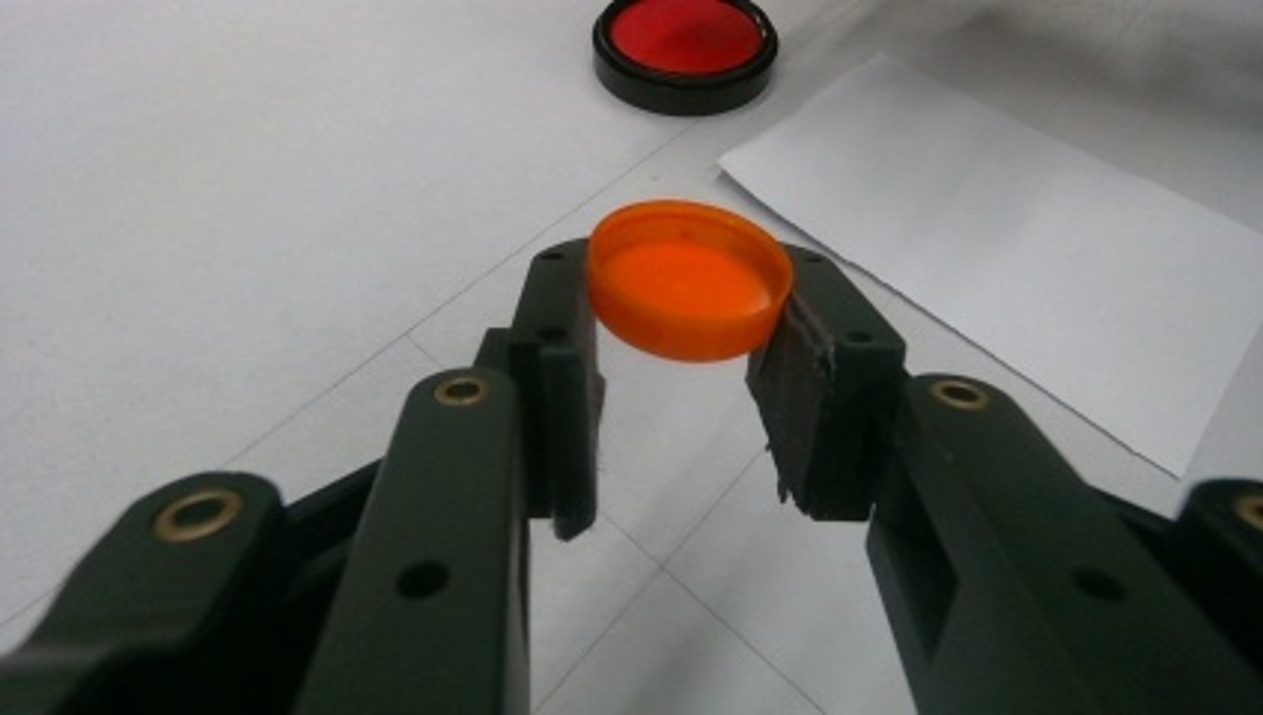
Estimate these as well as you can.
Query: To bring the camera into contact with one of the orange cap near (x=689, y=272) or the red disc near (x=680, y=37), which needs less travel?
Result: the orange cap
Query: Pulled directly away from the camera, would the orange cap near (x=689, y=272) lead the way ahead of the red disc near (x=680, y=37)?
Result: no
